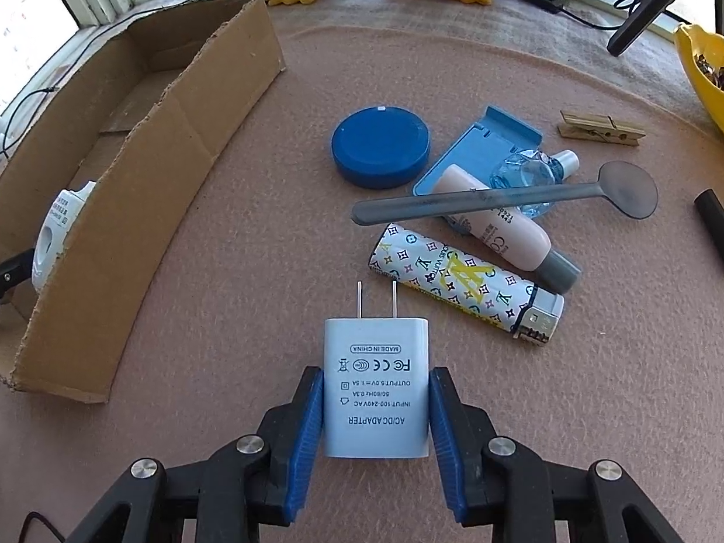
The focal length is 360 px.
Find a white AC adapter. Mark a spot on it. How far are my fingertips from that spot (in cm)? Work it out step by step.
Where the fingertips would meet: pixel (377, 383), depth ≈ 12.9 cm
White AC adapter: pixel (376, 345), depth ≈ 11.3 cm
Ahead = object depth − fingertip depth = 11.3 − 12.9 = -1.6 cm
Right of the fingertips ≈ -0.1 cm
Down from the fingertips ≈ -1.7 cm
Total distance = √(ahead² + right² + down²) = √((-1.6)² + (-0.1)² + (-1.7)²) = 2.3 cm
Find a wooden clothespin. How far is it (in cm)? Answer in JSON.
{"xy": [600, 128], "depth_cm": 16.5}
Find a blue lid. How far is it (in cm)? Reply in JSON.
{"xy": [381, 146], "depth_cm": 16.6}
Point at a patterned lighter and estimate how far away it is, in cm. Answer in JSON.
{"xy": [461, 287], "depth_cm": 13.8}
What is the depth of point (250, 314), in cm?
15.4
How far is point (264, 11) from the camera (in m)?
0.170
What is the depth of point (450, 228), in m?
0.159
